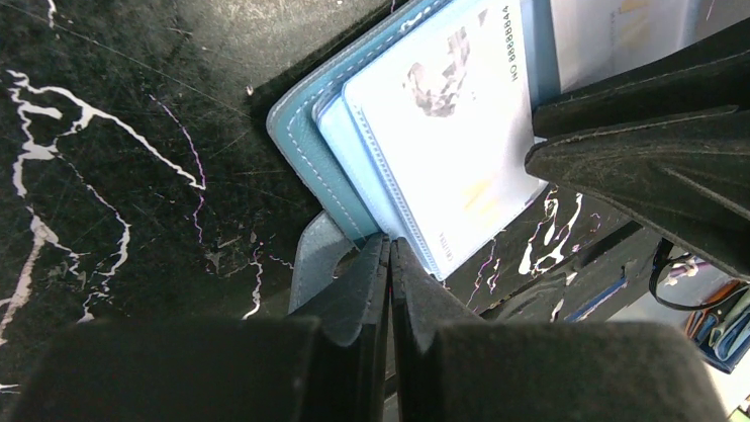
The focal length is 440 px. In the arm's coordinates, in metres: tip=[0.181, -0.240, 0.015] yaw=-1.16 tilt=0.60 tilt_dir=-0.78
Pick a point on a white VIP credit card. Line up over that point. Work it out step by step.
White VIP credit card: pixel (437, 100)
Spot straight below the gripper: (380, 234)
Gap right in the picture ≈ 0.012 m
Gap up in the picture ≈ 0.053 m
Picture right, in the arm's axes = (cos(yaw), sin(yaw)) = (cos(-1.16), sin(-1.16)) = (0.399, -0.917)
Picture up, in the arm's axes = (-sin(yaw), cos(yaw)) = (0.917, 0.399)
Move = gap right × picture right + gap up × picture up = 0.012 × (0.399, -0.917) + 0.053 × (0.917, 0.399) = (0.053, 0.010) m
New position = tip + move = (0.181, -0.240) + (0.053, 0.010) = (0.234, -0.230) m
Length of the move = √(0.053² + 0.010²) = 0.054 m
Lined up before the move (within 0.02 m)? 0.054 ≥ 0.02, so no
